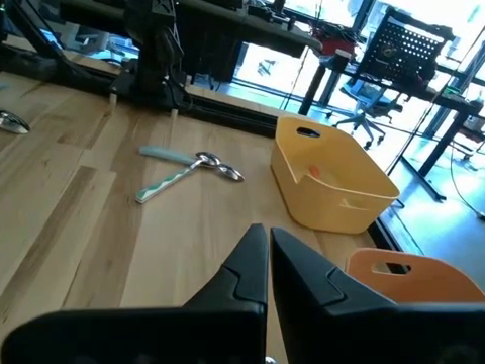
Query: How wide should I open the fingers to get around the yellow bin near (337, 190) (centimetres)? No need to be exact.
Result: The yellow bin near (337, 190) measures 21 cm across.
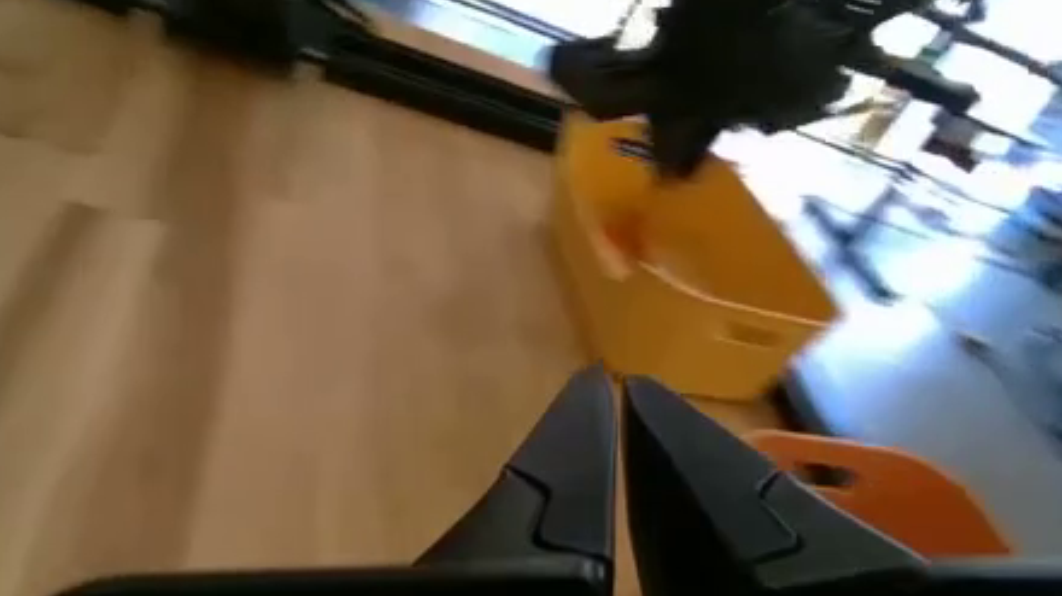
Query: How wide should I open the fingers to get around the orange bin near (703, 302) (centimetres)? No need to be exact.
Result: The orange bin near (703, 302) measures 22 cm across.
